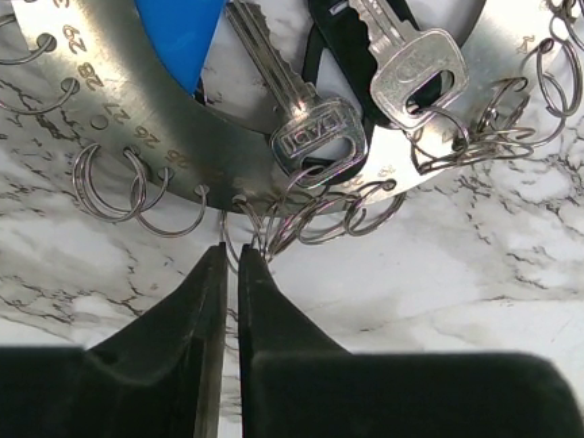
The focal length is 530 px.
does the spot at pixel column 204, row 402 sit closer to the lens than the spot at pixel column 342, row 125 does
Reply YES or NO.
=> YES
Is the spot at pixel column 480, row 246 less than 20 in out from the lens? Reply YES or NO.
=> YES
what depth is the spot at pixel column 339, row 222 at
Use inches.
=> 6.8 in
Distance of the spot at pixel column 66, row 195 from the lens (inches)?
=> 5.9 in
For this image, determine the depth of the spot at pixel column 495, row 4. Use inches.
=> 5.3 in
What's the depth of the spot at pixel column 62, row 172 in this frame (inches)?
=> 5.8 in
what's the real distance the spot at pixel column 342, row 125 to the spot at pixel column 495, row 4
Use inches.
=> 1.9 in
